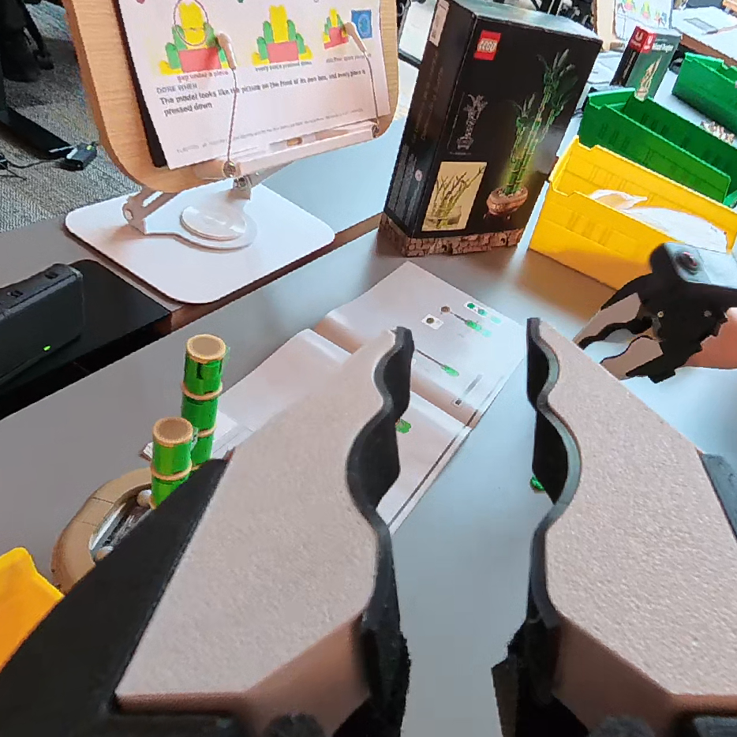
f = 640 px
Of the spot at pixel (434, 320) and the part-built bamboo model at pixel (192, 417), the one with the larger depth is the spot at pixel (434, 320).
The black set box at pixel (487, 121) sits 26.3 in from the camera.
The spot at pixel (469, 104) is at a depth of 25.3 in.
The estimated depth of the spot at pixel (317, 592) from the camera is 3.0 in.
